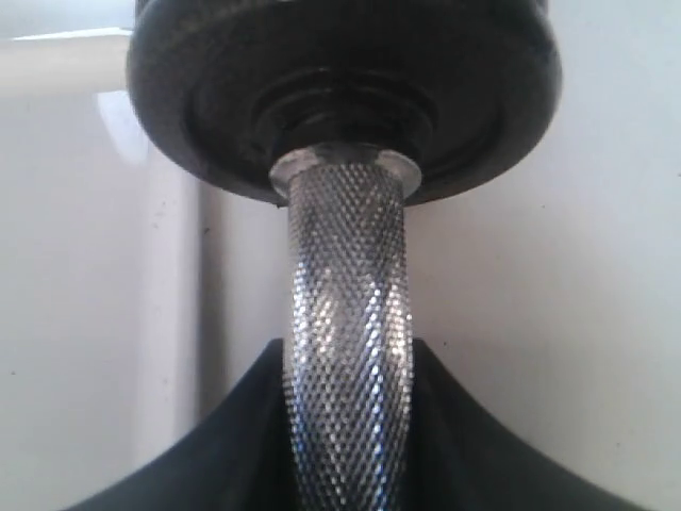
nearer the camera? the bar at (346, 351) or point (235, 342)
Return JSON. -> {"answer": "bar at (346, 351)"}
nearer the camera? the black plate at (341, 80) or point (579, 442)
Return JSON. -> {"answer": "black plate at (341, 80)"}
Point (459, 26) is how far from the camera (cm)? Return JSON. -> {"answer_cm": 7.4}
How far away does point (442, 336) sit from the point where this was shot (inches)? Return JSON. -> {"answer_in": 6.1}
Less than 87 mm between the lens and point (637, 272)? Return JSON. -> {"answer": false}
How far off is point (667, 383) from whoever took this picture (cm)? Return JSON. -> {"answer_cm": 14.5}
